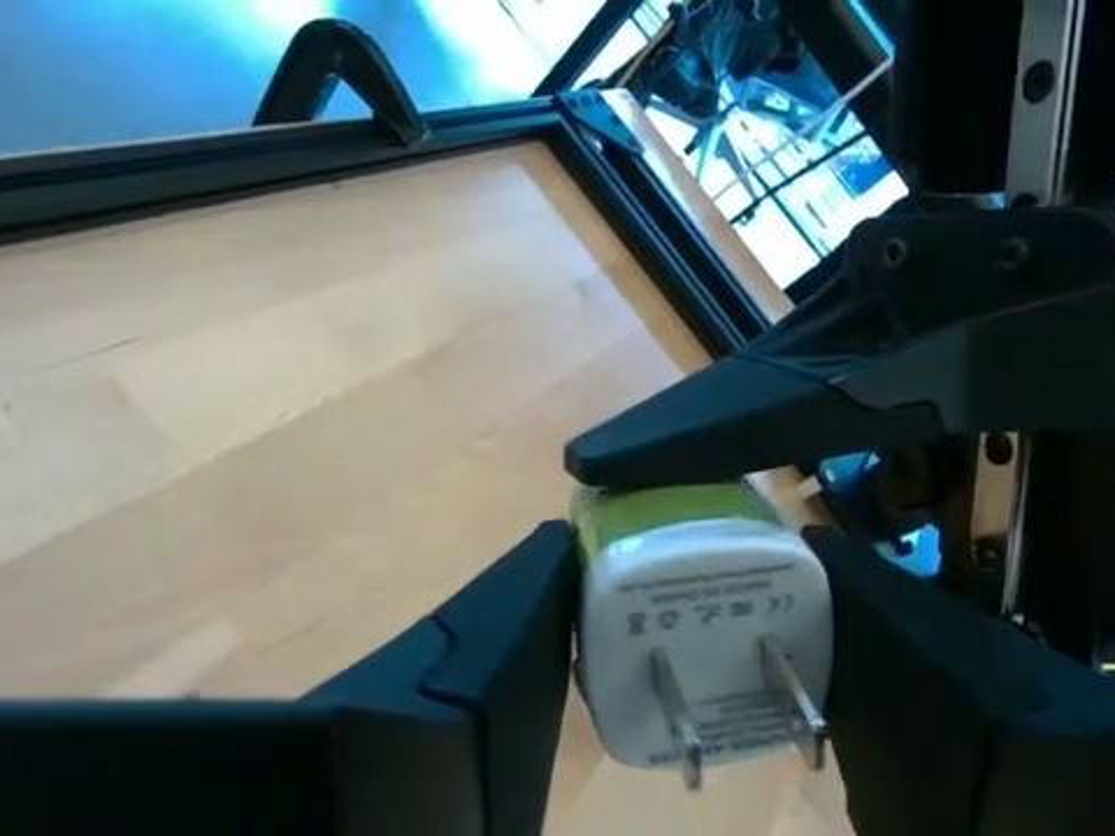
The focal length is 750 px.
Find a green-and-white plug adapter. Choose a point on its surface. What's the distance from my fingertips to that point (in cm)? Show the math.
Where the fingertips would meet: pixel (685, 557), depth ~ 11.0 cm
Green-and-white plug adapter: pixel (705, 616), depth ~ 8.7 cm
Forward = object depth - fingertip depth = 8.7 - 11.0 = -2.3 cm
Right of the fingertips ~ 0.0 cm
Down from the fingertips ~ 0.3 cm
Straight-line distance = sqrt(forward**2 + right**2 + down**2) = sqrt((-2.3)**2 + 0.0**2 + 0.3**2) = 2.3 cm
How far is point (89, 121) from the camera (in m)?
1.26
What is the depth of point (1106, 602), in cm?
12.9
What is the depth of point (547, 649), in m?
0.08
